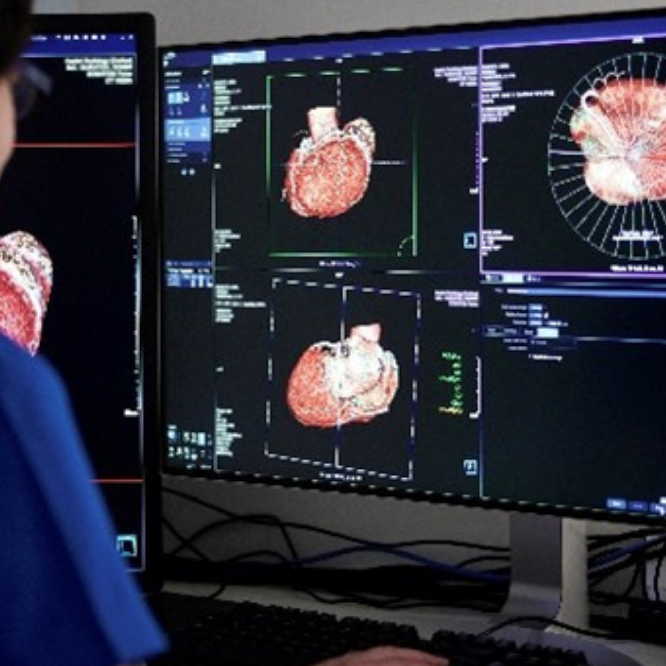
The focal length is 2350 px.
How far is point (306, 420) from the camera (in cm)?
201.0
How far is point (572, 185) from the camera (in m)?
1.859
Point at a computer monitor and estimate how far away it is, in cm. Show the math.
Position in the image: (91, 253)
Endpoints: (67, 17), (144, 587)
Size in pixels = √((144 − 67)² + (587 − 17)²) = 575 px
Actual size ≈ 50.0 cm
Depth = focal length × actual size / size in pixels = 2350 × 50.0 / 575 = 204.3 cm
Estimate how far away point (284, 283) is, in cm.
200.1
